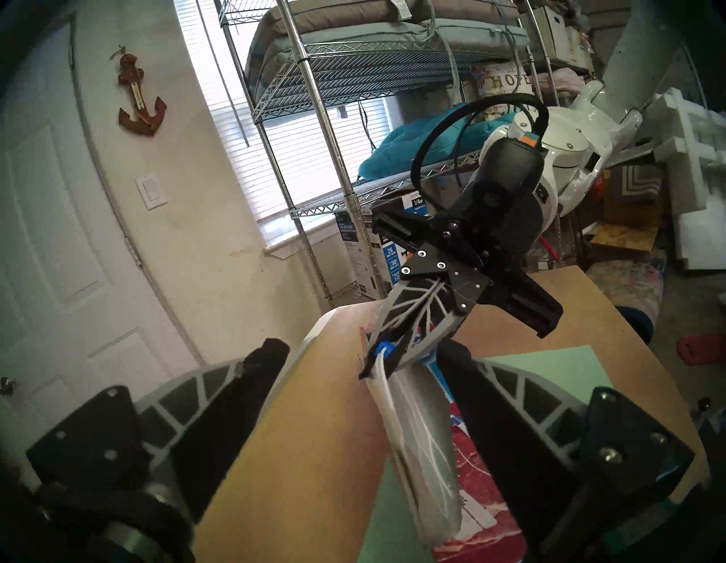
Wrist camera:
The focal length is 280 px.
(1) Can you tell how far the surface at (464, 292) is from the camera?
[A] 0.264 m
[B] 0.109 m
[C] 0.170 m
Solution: [C]
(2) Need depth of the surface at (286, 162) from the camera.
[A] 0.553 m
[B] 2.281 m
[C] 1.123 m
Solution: [C]
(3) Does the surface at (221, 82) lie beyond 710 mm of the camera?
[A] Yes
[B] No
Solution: [A]
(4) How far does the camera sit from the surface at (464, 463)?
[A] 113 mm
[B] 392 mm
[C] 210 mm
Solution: [C]
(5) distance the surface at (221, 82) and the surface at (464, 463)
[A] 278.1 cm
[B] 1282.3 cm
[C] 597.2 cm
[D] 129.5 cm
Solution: [D]
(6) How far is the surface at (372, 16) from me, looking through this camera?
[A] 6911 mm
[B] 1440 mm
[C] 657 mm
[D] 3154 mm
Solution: [C]
